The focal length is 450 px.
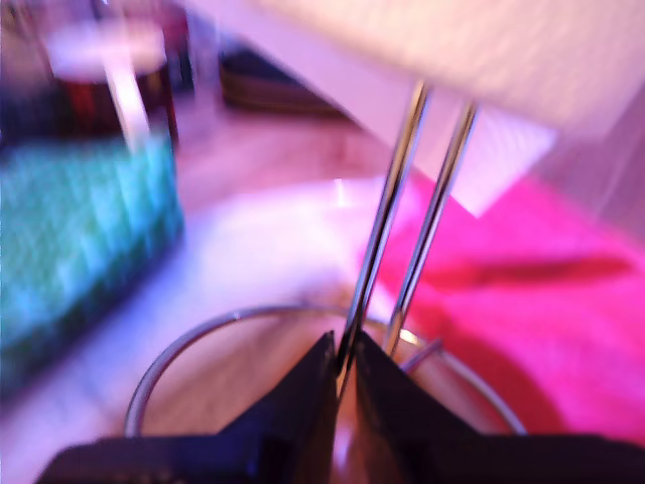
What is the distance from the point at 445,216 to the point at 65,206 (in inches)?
8.48

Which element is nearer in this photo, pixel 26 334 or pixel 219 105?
pixel 26 334

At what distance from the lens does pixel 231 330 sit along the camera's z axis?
0.22 metres

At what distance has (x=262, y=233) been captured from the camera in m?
0.28

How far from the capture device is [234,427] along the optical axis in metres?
0.08

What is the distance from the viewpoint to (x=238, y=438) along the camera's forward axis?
0.06 metres

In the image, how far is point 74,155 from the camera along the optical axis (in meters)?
0.28

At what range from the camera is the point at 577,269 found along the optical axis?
0.831 ft

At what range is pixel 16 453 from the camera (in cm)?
17.5

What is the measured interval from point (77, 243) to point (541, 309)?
0.22m

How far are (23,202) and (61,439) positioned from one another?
147mm

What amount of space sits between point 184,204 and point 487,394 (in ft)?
0.72

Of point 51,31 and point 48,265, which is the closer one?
point 48,265

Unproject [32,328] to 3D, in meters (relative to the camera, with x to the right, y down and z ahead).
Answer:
(-0.118, 0.032, 0.183)

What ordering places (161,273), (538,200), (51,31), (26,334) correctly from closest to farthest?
1. (26,334)
2. (161,273)
3. (538,200)
4. (51,31)

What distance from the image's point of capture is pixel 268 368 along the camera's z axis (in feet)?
0.67

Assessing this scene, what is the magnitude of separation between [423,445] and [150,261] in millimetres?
218

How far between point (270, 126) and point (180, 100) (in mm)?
108

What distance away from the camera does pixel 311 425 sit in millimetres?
88

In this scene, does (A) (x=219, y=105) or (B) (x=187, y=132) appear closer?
(B) (x=187, y=132)

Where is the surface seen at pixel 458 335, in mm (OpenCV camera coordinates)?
(62, 42, 218)

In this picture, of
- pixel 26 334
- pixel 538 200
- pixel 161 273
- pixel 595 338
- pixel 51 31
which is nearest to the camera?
pixel 26 334

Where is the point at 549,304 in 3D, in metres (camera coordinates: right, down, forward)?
(0.113, 0.029, 0.234)
